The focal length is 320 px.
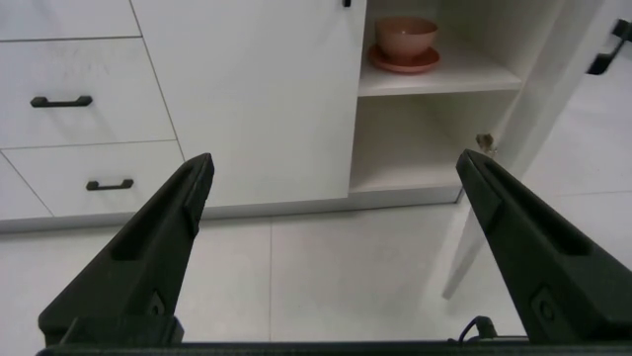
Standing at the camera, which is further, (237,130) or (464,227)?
(464,227)

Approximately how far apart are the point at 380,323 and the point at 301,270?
222mm

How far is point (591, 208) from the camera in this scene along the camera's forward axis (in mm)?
1000

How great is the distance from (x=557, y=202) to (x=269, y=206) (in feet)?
2.921

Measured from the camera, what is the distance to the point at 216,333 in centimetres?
70.3

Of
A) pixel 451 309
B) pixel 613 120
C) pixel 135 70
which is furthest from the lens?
pixel 613 120

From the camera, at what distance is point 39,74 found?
57.9 cm

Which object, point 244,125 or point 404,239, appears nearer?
point 244,125

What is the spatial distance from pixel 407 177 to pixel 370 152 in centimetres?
13.2

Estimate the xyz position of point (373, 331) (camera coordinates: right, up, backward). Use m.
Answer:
(0.127, -0.321, -0.709)

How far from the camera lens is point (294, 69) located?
1.973 ft

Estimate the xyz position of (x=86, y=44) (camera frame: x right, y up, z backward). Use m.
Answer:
(-0.393, 0.242, -0.549)

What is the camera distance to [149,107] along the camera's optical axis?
0.631 m

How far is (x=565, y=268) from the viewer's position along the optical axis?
0.075m

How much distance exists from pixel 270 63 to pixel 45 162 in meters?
0.547

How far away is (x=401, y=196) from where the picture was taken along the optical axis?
941 mm

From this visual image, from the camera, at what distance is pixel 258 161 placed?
73.5 cm
